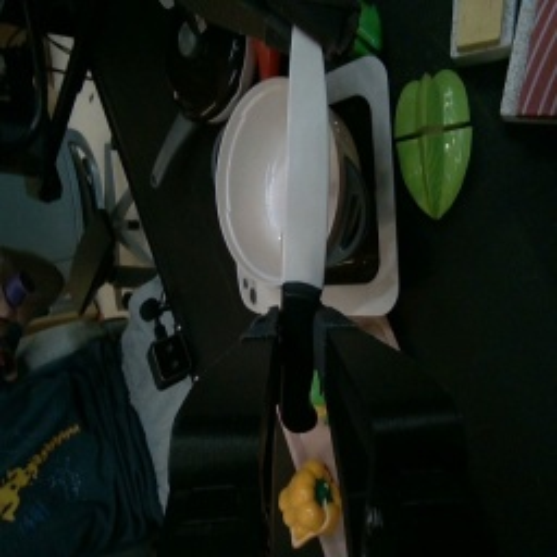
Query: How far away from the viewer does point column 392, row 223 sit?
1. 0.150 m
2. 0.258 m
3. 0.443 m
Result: 2. 0.258 m
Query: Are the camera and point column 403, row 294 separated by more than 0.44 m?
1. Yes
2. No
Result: 2. No
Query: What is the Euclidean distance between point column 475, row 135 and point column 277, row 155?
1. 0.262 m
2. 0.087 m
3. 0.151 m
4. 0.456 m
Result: 3. 0.151 m
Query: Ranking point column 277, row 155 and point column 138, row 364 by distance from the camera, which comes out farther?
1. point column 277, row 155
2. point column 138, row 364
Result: 2. point column 138, row 364
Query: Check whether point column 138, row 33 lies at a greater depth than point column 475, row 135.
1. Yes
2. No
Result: 1. Yes
